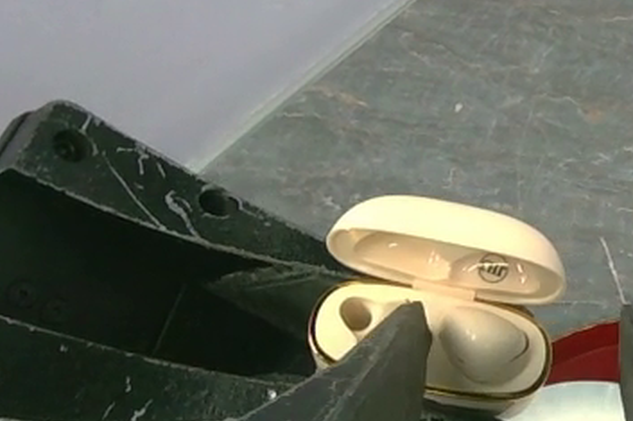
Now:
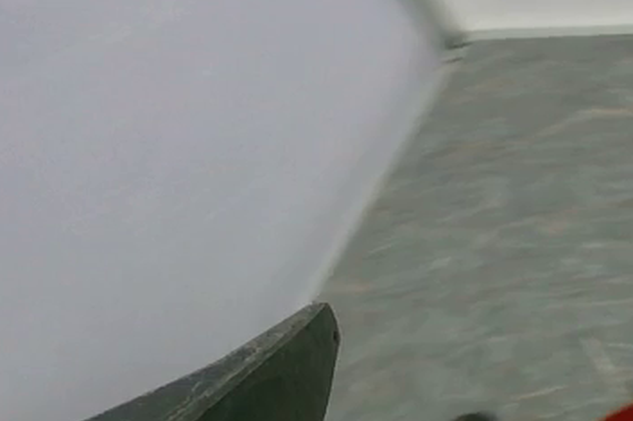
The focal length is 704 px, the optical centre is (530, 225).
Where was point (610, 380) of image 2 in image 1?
[619, 288]
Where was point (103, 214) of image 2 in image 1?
out of view
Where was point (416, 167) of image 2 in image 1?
[452, 1]
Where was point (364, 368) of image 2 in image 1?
[341, 186]
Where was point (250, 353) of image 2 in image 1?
on the gripper
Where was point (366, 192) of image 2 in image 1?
[386, 5]
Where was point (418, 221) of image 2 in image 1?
[441, 56]
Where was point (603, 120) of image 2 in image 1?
out of view
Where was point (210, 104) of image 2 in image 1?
out of view
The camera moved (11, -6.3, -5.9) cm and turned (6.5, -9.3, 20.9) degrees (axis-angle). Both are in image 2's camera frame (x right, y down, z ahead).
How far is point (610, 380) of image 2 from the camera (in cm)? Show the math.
Same point in image 1: (619, 288)
Lens distortion: small
Corrected for the turn = (619, 288) rotated by (-6.5, 9.3, -20.9) degrees = (771, 312)
Parallax in x = 771 - 610 = 161 px
Pixels from centre = 771 - 530 = 241 px
Depth = (focal length * move right - pixels from centre * move ahead) / parallax = (704 * 11 - 241 * (-5.9)) / 161 = (7744 - (-1421.9)) / 161 = 9165.9 / 161 = 56.9 cm
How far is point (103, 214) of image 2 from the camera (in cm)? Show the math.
Same point in image 1: out of view, so can't triangulate
Depth ~ 67.1 cm
